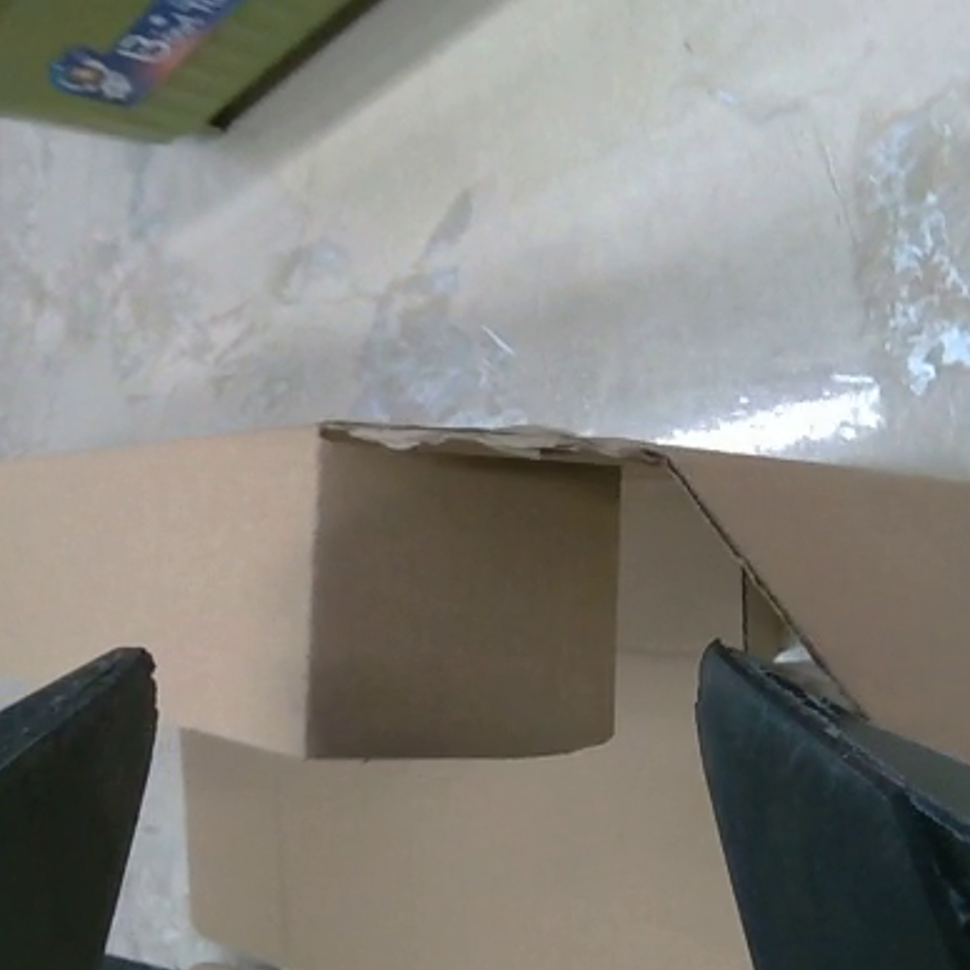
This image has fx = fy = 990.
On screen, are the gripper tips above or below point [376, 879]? above
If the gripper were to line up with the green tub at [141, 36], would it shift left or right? left
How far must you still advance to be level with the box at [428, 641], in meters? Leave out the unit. 0.018
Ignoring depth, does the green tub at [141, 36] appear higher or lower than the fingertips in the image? higher
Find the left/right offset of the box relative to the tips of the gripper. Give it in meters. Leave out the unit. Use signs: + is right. +0.001
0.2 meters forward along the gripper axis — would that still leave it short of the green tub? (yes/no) yes
